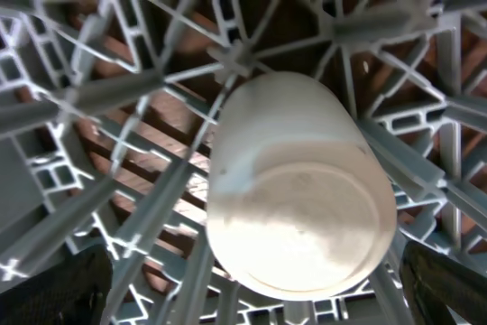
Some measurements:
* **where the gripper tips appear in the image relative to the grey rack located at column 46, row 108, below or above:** below
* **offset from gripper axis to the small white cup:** right 1 cm, then up 3 cm
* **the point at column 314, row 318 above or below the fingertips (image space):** below
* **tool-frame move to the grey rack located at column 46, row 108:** left 7 cm, then up 5 cm, then forward 2 cm
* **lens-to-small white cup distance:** 8 cm
